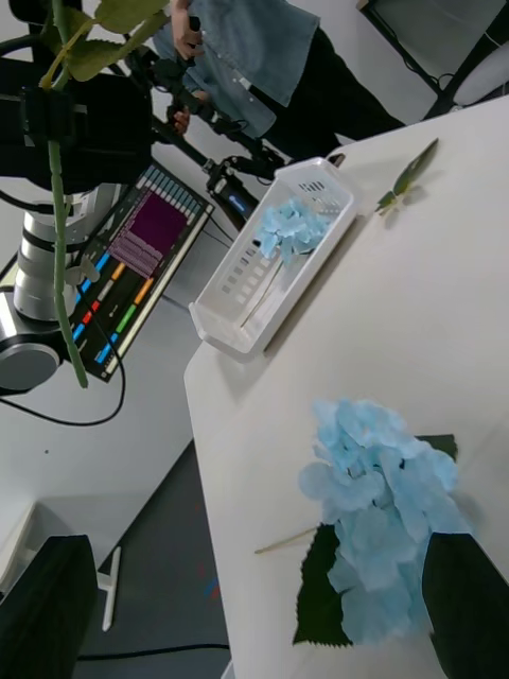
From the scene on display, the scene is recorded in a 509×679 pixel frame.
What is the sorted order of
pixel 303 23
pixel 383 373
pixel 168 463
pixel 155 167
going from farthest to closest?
pixel 168 463 > pixel 155 167 > pixel 303 23 > pixel 383 373

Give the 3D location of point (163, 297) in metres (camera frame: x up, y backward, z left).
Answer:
(0.260, -2.496, 0.509)

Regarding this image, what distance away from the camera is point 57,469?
2655 millimetres

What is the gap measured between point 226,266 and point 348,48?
2.047 m

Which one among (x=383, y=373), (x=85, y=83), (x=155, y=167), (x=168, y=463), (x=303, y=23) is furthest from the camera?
(x=168, y=463)

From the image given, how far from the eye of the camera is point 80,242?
0.454 metres

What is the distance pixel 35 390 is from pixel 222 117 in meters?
2.005

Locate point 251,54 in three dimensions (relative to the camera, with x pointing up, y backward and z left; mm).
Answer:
(950, -1368, -9)

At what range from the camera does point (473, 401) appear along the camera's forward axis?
0.347m

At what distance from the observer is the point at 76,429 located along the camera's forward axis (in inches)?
102.40

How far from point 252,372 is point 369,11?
235.6 cm

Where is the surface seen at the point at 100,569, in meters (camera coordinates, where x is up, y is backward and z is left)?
(-1.644, -2.974, 1.072)

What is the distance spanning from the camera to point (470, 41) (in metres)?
2.310

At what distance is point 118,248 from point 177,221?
0.345 m

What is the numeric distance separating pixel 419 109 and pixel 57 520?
3466mm

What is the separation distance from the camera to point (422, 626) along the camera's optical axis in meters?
0.281

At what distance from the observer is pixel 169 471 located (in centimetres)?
290.5

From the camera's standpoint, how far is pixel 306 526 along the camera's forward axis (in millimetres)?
438

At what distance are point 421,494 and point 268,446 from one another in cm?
31.5

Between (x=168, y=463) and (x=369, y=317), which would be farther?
(x=168, y=463)

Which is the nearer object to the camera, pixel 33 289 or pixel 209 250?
pixel 33 289

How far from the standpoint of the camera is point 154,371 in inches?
103.37

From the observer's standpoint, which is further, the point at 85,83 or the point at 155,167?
the point at 155,167
